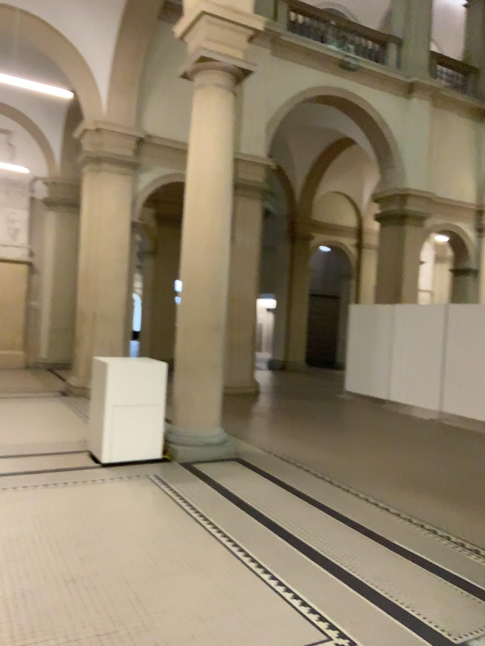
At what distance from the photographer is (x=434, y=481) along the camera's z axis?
498cm

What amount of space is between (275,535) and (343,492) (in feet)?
3.79

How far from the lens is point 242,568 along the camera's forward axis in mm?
3211

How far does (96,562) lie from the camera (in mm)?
3174

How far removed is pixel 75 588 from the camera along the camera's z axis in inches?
114

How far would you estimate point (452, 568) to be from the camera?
336 centimetres

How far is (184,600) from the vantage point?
282 centimetres

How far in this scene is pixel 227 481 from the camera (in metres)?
4.75

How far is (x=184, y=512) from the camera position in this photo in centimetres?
402

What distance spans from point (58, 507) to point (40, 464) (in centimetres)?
94

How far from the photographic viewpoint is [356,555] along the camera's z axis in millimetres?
3455

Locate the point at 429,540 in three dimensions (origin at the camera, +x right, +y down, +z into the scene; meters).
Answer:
(1.29, 1.52, 3.76)

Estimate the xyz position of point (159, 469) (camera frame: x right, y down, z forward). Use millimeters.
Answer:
(-777, 1367, 4992)

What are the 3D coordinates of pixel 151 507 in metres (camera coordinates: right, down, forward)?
(-0.69, 1.41, 4.09)
